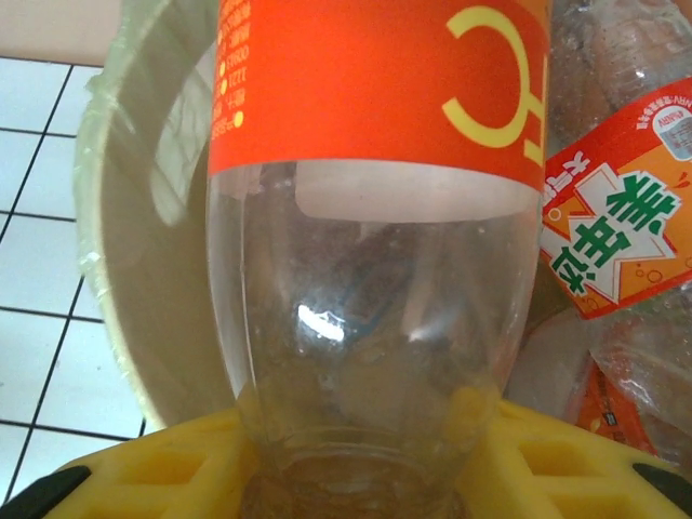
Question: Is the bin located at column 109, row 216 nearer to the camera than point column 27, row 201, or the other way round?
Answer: The bin located at column 109, row 216, I think.

